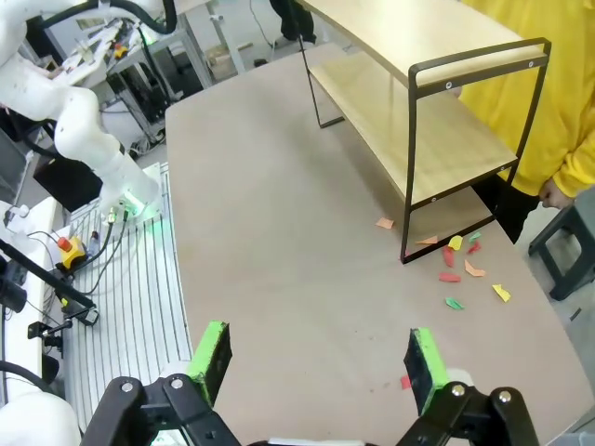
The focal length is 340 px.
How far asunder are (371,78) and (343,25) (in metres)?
0.217

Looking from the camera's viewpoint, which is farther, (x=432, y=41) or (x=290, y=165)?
(x=290, y=165)

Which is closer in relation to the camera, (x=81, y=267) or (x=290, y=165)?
(x=290, y=165)

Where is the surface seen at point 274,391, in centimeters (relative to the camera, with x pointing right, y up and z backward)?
(-2.6, -25.2, -50.0)

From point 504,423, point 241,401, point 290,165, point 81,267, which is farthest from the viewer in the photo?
point 81,267

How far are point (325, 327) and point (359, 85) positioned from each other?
0.417m

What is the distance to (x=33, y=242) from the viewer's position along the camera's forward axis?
112.9cm

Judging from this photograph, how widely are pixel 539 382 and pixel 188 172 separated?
35.50 inches

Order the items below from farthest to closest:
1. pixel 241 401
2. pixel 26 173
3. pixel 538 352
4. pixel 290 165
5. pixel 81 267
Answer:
1. pixel 26 173
2. pixel 81 267
3. pixel 290 165
4. pixel 241 401
5. pixel 538 352

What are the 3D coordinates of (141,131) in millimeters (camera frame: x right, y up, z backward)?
(-1090, 740, -2248)

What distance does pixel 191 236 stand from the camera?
75.3 cm

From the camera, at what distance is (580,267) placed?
824mm

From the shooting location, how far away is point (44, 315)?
903 mm

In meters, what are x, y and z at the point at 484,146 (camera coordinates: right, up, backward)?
(0.259, 0.116, -0.395)

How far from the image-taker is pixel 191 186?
0.843 m

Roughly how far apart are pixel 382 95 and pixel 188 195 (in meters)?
0.535

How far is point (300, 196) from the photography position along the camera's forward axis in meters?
0.688

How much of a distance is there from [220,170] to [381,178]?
407mm

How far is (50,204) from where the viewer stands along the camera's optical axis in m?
1.211

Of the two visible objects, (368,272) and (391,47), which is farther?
(368,272)

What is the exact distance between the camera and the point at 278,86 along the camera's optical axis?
0.941m

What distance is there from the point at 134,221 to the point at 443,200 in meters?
0.891

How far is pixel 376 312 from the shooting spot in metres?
0.507
